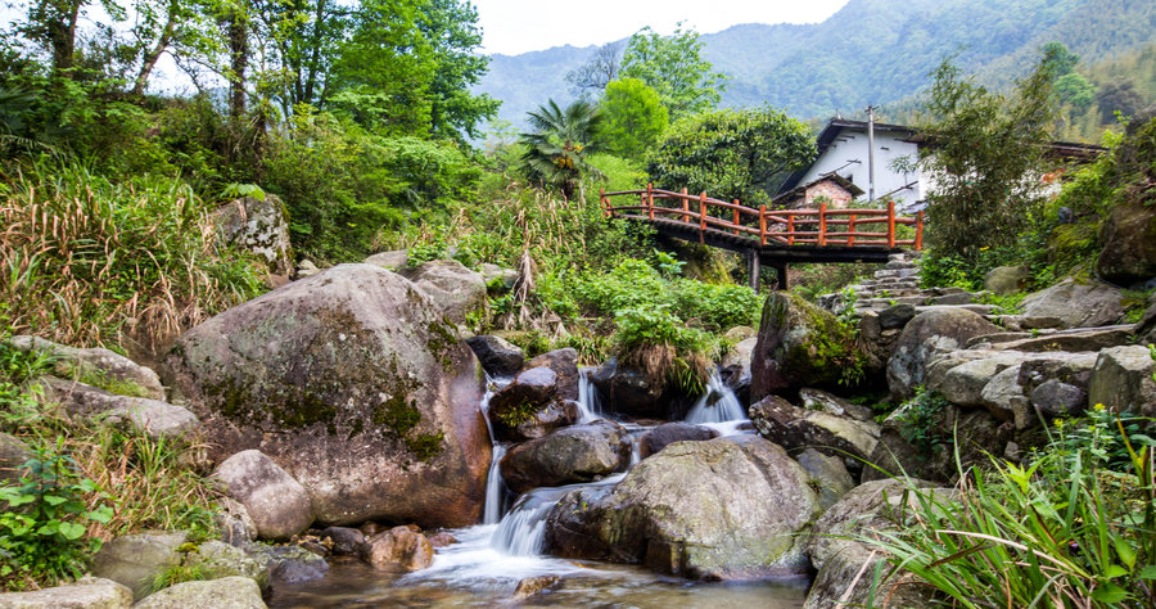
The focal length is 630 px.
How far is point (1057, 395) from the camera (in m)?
3.660
